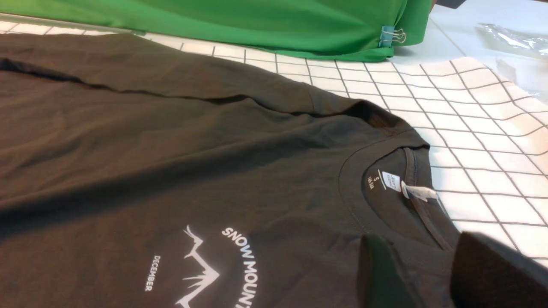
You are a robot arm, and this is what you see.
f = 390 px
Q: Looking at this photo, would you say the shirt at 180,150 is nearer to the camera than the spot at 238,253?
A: no
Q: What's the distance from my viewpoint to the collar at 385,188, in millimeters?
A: 378 mm
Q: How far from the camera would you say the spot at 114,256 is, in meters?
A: 0.281 m
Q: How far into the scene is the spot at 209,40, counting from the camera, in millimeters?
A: 638 mm
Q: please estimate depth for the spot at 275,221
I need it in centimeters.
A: 32.8 cm
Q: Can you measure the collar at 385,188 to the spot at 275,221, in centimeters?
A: 12.0 cm
